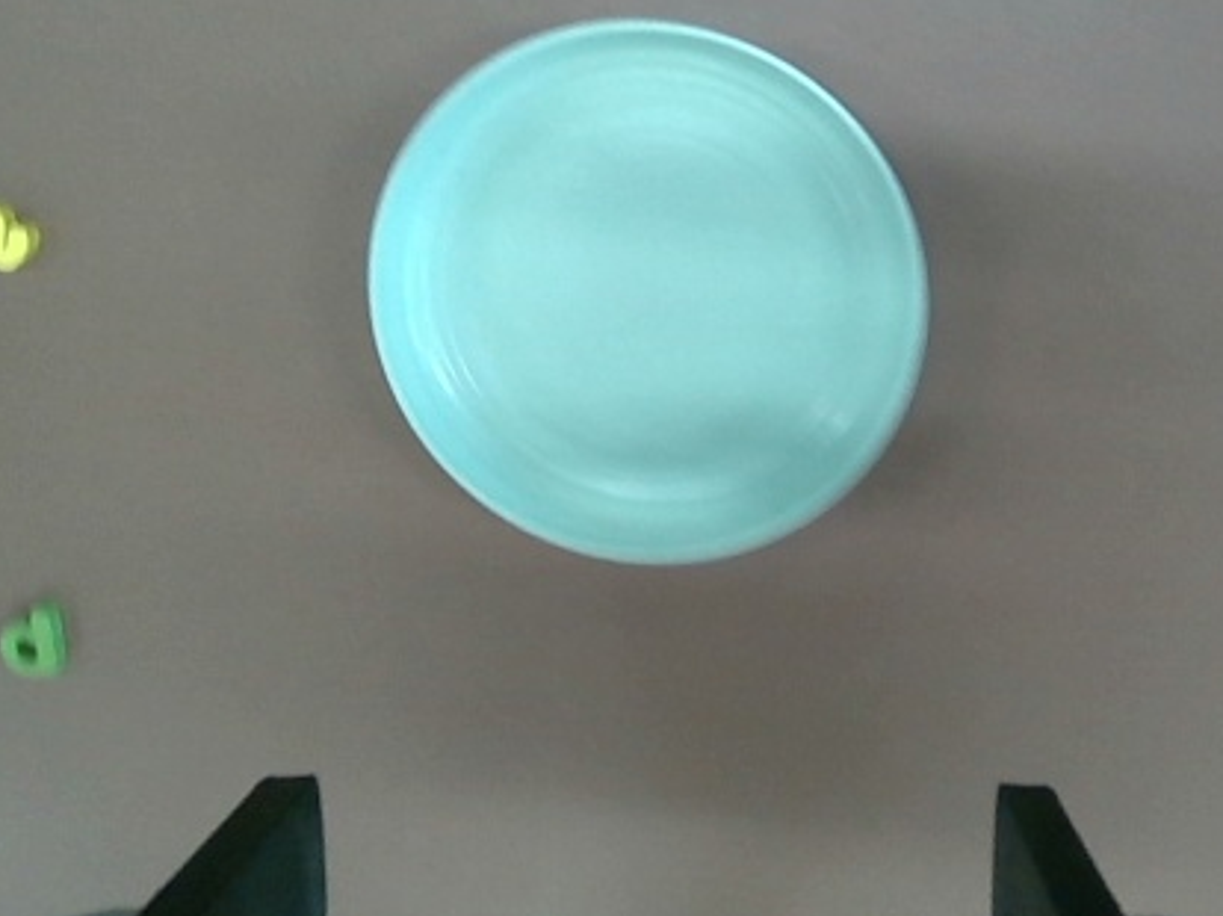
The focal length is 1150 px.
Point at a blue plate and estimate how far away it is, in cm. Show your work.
Location: (651, 282)
Edge pixels: (370, 292), (926, 292)
Size in the image = 926 - 370 = 556 px
True size ≈ 19.8 cm
Depth = focal length · true size / size in the image = 1150 · 19.8 / 556 = 41.0 cm
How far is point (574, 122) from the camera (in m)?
0.405
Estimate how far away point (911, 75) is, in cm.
40.1
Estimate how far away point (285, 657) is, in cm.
49.0
